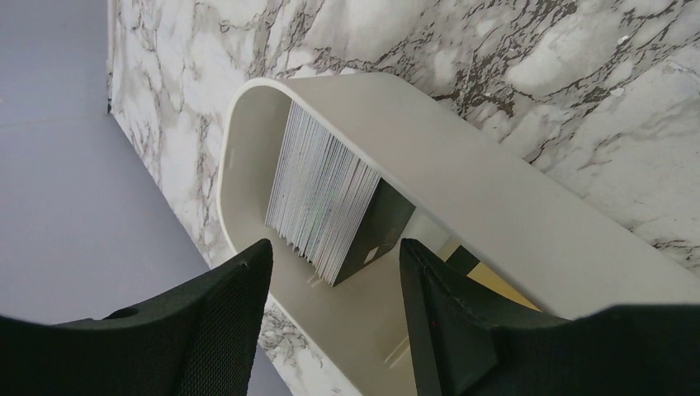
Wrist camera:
Input: Let me know the depth of the spot at pixel <461, 58>.
[A] 16.0 cm [B] 10.2 cm
Output: A
Input: Which is more close to camera, the spot at pixel <436, 24> or the spot at pixel <230, 327>?
[A] the spot at pixel <230, 327> [B] the spot at pixel <436, 24>
Output: A
Input: What depth does the camera see the spot at pixel <465, 75> at?
[A] 27.3 cm [B] 46.2 cm [C] 16.1 cm
Output: C
Input: camera to the spot at pixel <447, 230> distance pls
[A] 19.5 cm [B] 9.9 cm
Output: B
